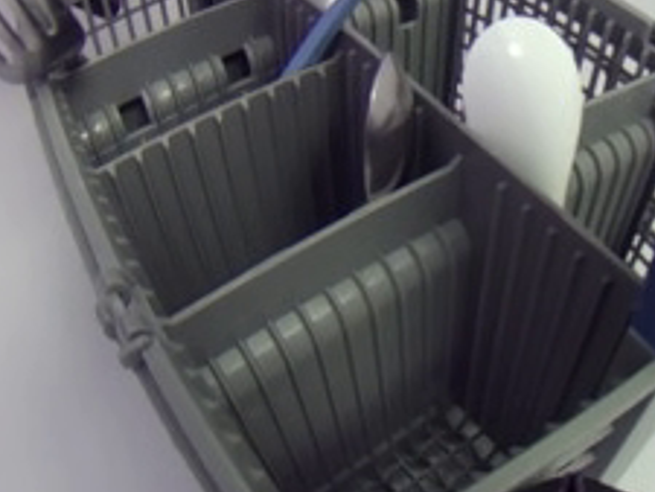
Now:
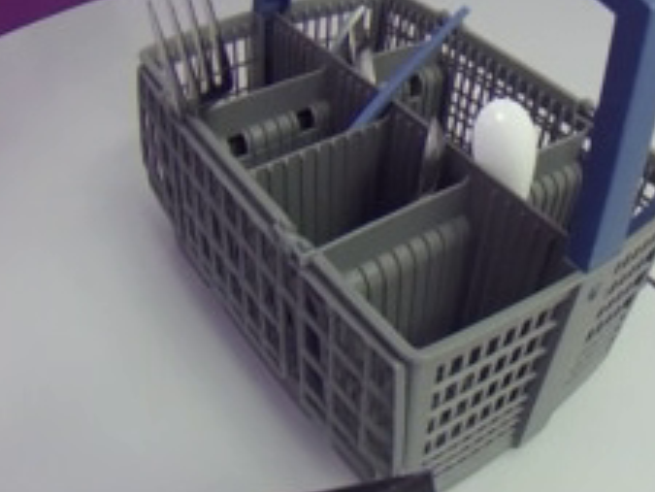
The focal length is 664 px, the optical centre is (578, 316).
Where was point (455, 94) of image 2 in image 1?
[468, 17]
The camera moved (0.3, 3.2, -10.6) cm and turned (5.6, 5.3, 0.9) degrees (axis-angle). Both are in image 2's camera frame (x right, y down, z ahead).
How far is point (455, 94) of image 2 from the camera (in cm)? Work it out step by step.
Same point in image 1: (468, 17)
Lens distortion: too large to triangulate
Depth: about 32.9 cm
